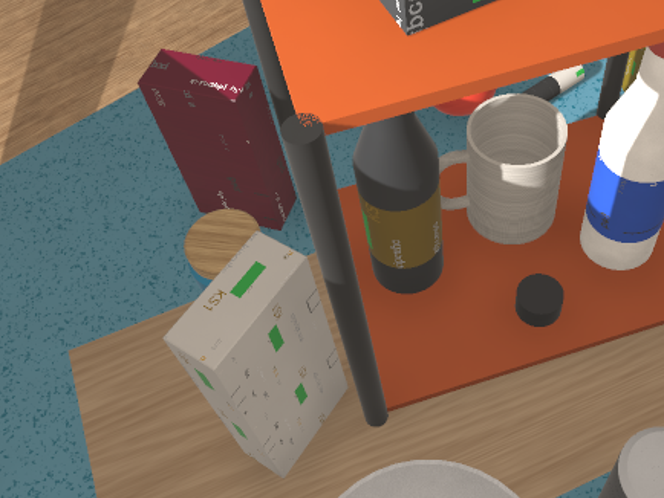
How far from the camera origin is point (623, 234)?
567mm

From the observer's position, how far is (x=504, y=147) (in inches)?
25.30

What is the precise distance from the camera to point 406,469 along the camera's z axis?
509 mm

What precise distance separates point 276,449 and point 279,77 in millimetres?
265

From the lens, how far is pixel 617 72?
0.647m

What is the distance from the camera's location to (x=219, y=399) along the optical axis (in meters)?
0.467

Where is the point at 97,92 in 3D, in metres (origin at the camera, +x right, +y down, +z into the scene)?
(-0.669, -0.449, 2.237)

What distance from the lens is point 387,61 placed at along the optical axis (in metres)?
0.332

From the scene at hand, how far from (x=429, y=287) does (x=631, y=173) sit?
19.0 centimetres

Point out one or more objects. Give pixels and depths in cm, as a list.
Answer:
- bottle (401,202): 52.1 cm
- box (263,352): 44.9 cm
- battery (556,83): 71.6 cm
- cap (539,300): 58.0 cm

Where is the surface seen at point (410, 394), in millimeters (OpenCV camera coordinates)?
(60, 110, 576)

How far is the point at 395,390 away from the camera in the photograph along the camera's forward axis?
1.904 ft

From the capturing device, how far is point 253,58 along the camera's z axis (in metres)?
0.822
